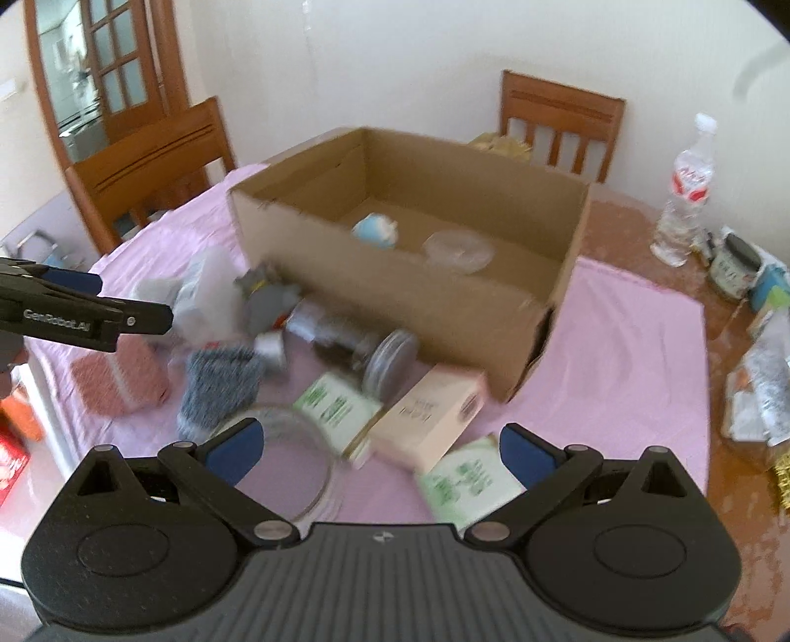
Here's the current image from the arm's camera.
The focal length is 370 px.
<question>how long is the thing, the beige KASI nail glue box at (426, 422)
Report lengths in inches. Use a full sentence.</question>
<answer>Lengthwise, the beige KASI nail glue box at (426, 422) comes in at around 3.3 in.</answer>
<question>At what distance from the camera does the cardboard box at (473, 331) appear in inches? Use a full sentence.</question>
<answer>In this image, the depth of the cardboard box at (473, 331) is roughly 9.0 in.</answer>
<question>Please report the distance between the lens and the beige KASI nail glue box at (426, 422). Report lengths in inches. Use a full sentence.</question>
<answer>From the lens, the beige KASI nail glue box at (426, 422) is about 8.5 in away.</answer>
